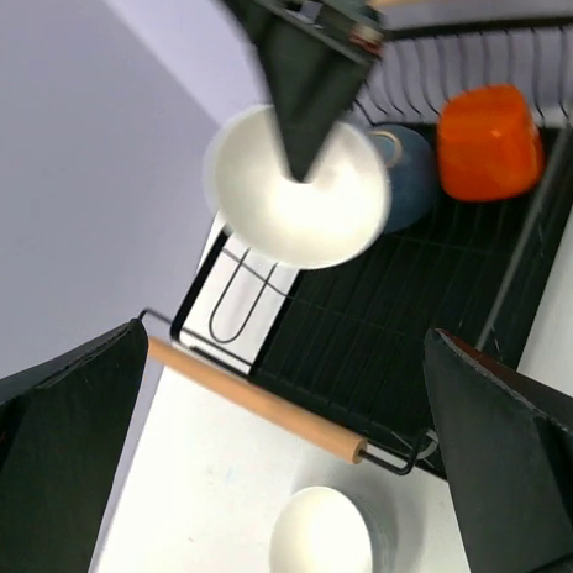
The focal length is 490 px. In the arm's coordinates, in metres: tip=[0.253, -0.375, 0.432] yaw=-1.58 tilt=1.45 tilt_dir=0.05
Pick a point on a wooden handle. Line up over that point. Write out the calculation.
Wooden handle: pixel (345, 443)
Going straight down, the gripper lands at: (506, 503)
Gap right in the image ≈ -0.061 m
Gap up in the image ≈ 0.012 m
Image right, in the arm's axes = (cos(yaw), sin(yaw)) = (cos(-1.58), sin(-1.58)) = (-0.009, -1.000)
Image up, in the arm's axes = (-sin(yaw), cos(yaw)) = (1.000, -0.009)
Move = gap right · image right + gap up · image up = -0.061 · (-0.009, -1.000) + 0.012 · (1.000, -0.009) = (0.013, 0.061) m
Target = tip + move = (0.253, -0.375) + (0.013, 0.061) = (0.266, -0.314) m
Distance to move = √(0.013² + 0.061²) = 0.062 m
Already lined up (within 0.02 m)? 0.062 ≥ 0.02, so no
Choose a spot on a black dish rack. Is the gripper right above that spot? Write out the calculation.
Black dish rack: pixel (466, 273)
Going straight down, the gripper lands at: (506, 503)
Gap right in the image ≈ 0.009 m (measured in the arm's xy plane; from this camera angle, the point appears left of the landing spot)
Gap up in the image ≈ 0.232 m
Image right, in the arm's axes = (cos(yaw), sin(yaw)) = (cos(-1.58), sin(-1.58)) = (-0.009, -1.000)
Image up, in the arm's axes = (-sin(yaw), cos(yaw)) = (1.000, -0.009)
Move = gap right · image right + gap up · image up = 0.009 · (-0.009, -1.000) + 0.232 · (1.000, -0.009) = (0.232, -0.011) m
Target = tip + move = (0.253, -0.375) + (0.232, -0.011) = (0.485, -0.386) m
Distance to move = √(0.232² + (-0.011)²) = 0.232 m
Lined up (within 0.02 m)? 0.232 ≥ 0.02, so no
